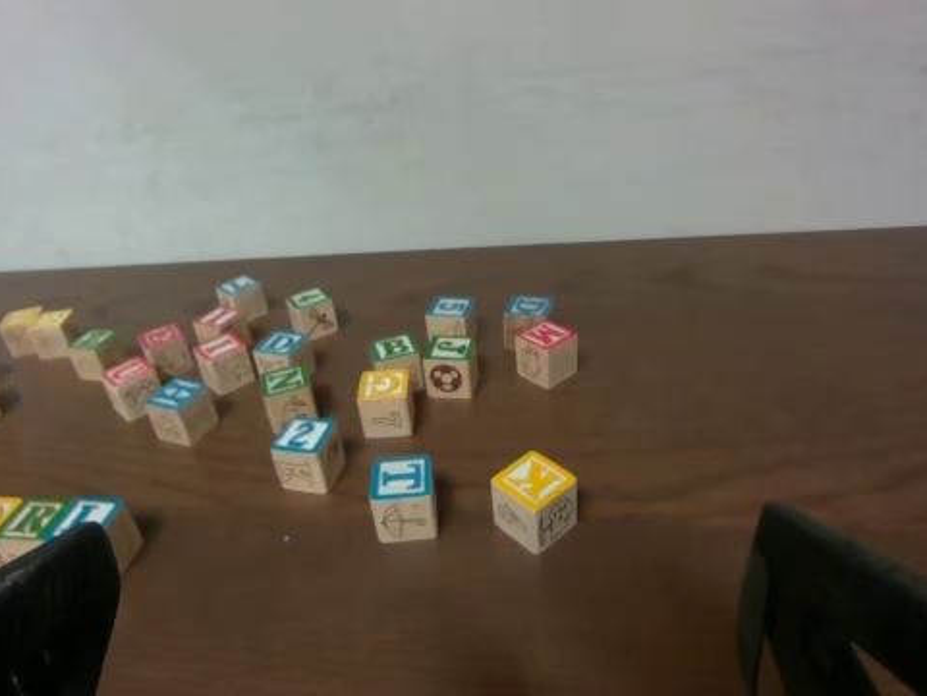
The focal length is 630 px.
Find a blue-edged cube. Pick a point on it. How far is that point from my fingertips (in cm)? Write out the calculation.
Where the fingertips would meet: pixel (417, 575), depth ≈ 9.5 cm
Blue-edged cube: pixel (182, 412), depth ≈ 39.1 cm
Forward = object depth - fingertip depth = 39.1 - 9.5 = 29.6 cm
Right of the fingertips ≈ -14.7 cm
Down from the fingertips ≈ 0.8 cm
Straight-line distance = sqrt(forward^2 + right^2 + down^2) = sqrt(29.6^2 + (-14.7)^2 + 0.8^2) = 33.1 cm
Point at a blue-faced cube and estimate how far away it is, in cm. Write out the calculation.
Location: (400, 482)
Edges: (399, 457), (406, 540)
Size in pixels = sqrt((406 - 399)^2 + (540 - 457)^2) = 83 px
Actual size ≈ 4.1 cm
Distance = focal length * actual size / size in pixels = 630 * 4.1 / 83 = 31.1 cm
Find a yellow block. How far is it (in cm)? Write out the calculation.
Location: (533, 480)
Edges: (510, 464), (558, 496)
Size in pixels = sqrt((558 - 510)^2 + (496 - 464)^2) = 58 px
Actual size ≈ 2.8 cm
Distance = focal length * actual size / size in pixels = 630 * 2.8 / 58 = 30.4 cm
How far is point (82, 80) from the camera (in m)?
0.602
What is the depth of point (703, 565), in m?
0.283
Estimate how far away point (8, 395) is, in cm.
48.8
